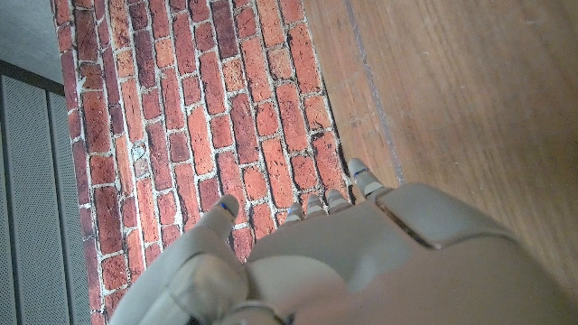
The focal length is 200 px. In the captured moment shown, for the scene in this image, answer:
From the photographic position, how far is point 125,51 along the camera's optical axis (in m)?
0.654

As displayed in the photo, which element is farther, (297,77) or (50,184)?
(50,184)

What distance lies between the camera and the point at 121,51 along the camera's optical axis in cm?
65.6

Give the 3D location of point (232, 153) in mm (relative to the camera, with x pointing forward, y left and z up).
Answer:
(569, 148, 35)

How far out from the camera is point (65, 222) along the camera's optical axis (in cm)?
109.8

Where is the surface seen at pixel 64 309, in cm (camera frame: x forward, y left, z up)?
(101.2, 110.6, -65.5)

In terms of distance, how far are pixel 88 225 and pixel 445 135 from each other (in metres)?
0.860

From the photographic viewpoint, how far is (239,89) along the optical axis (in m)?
0.581

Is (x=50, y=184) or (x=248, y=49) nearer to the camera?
(x=248, y=49)

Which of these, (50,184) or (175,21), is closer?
(175,21)

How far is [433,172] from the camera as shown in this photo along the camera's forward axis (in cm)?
18.5

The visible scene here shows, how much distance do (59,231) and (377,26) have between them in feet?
5.348

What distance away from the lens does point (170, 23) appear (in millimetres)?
635

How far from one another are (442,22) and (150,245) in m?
0.742

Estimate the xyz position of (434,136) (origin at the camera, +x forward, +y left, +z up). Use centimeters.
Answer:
(17.3, -12.9, 2.4)

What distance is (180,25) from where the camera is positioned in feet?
2.064

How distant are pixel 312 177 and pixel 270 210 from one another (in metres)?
0.141

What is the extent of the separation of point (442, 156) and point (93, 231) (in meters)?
0.842

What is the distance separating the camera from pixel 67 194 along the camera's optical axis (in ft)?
3.734

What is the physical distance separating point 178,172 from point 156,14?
478 millimetres

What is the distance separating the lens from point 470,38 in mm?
122

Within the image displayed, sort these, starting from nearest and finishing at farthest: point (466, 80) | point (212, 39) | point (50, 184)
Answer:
point (466, 80)
point (212, 39)
point (50, 184)

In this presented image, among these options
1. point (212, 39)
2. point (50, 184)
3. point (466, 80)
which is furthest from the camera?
point (50, 184)
